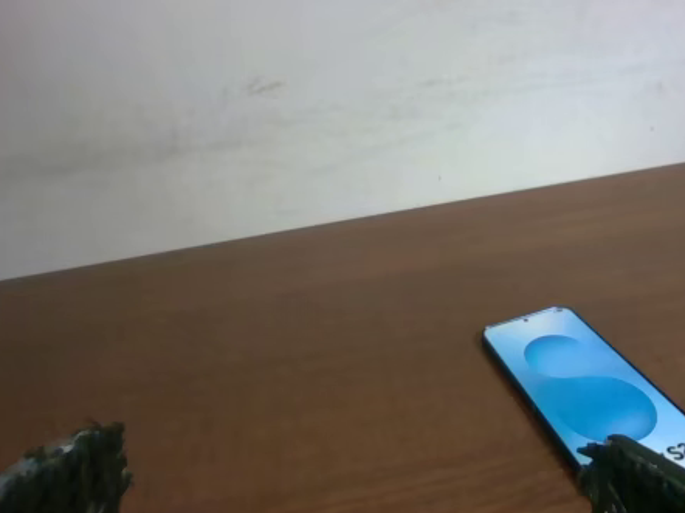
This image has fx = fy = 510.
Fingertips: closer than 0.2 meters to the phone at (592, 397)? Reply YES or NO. NO.
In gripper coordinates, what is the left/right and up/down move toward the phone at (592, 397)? 0.143 meters to the right, 0.132 meters down.
